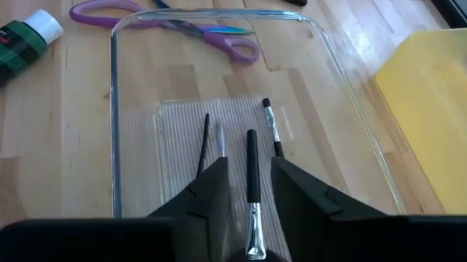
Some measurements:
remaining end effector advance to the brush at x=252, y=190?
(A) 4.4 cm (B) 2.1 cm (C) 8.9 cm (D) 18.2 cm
(C)
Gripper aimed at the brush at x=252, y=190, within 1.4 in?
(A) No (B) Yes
(A)
